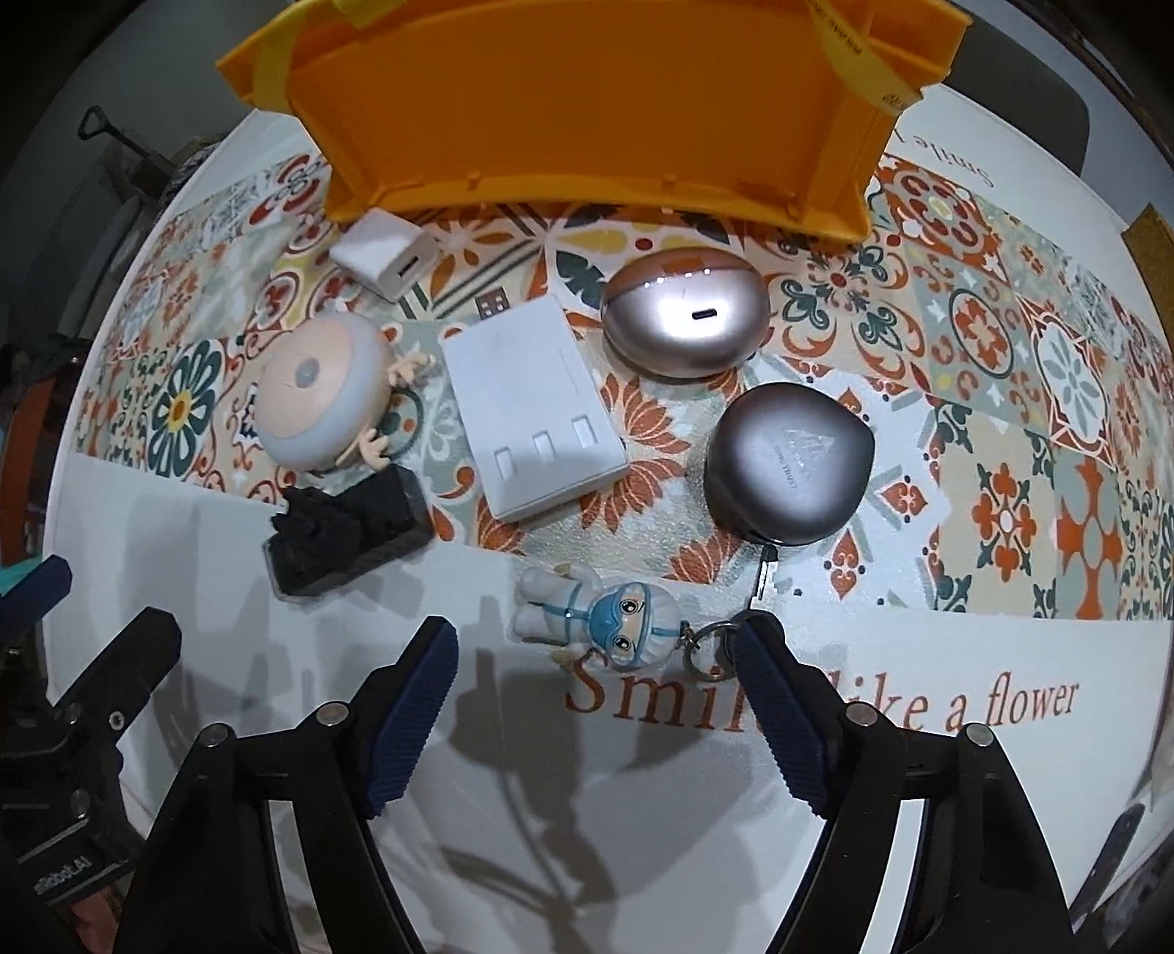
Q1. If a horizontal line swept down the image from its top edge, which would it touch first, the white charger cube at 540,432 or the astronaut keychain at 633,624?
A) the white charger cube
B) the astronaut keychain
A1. A)

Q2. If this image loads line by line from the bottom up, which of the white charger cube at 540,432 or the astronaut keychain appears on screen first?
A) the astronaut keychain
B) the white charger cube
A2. A)

